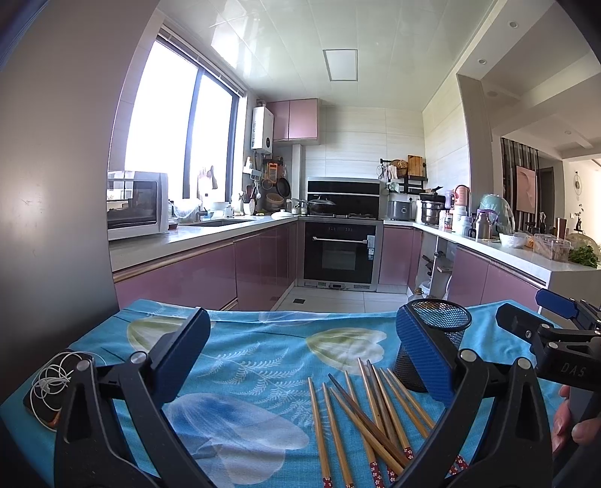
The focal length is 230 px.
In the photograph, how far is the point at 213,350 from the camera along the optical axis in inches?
11.83

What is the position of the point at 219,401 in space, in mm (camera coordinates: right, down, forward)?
(-94, 180, 204)

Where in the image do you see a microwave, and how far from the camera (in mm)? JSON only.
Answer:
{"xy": [137, 205], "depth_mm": 696}

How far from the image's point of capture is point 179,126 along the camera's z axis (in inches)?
57.62

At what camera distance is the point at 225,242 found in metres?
1.089

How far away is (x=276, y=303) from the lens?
1.991m

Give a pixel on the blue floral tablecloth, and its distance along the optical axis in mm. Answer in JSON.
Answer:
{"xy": [240, 372], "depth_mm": 260}

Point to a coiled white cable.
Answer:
[49, 387]

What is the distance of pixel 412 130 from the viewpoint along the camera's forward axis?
2.569 meters

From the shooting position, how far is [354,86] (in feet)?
6.969

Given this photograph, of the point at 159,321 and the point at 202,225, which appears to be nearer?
the point at 159,321

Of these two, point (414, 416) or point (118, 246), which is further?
point (118, 246)

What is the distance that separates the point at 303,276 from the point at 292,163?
1491 mm

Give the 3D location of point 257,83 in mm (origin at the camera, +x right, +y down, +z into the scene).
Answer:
(-511, -1797, 2126)

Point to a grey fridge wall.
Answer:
[53, 188]

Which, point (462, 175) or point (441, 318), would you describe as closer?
point (441, 318)

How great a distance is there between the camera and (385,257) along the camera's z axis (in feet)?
7.766

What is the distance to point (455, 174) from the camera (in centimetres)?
173.0

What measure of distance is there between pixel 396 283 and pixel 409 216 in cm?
78.1

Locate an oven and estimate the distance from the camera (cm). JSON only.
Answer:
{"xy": [340, 255], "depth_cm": 247.9}

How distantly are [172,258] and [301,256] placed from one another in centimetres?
191.0

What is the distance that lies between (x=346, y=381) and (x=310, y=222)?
7.440ft
